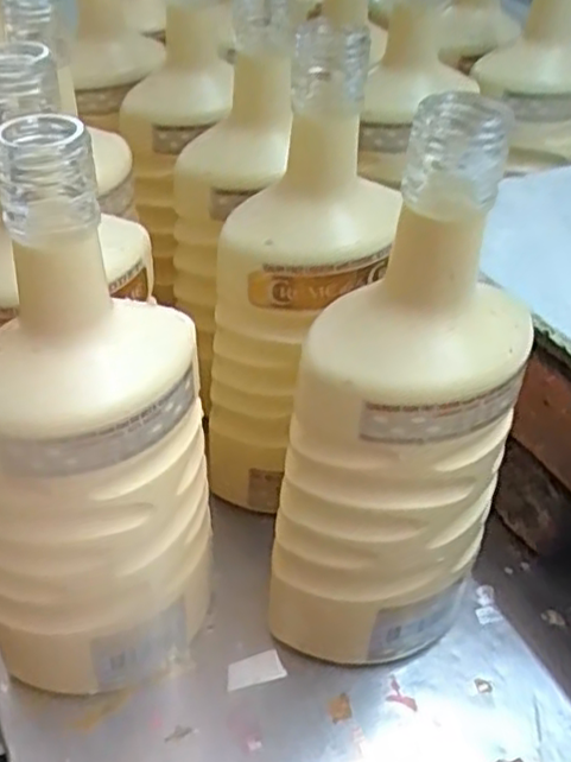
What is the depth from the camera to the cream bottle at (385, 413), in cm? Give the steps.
Opposite edges: (479, 94), (334, 663)
Physical size across the view ≈ 23.5 cm
Apparent size = √((479 - 334)² + (663 - 94)²) = 587 px
Focal length ≈ 790 px
Distance from the camera = focal length · physical size / apparent size = 790 · 23.5 / 587 = 31.6 cm
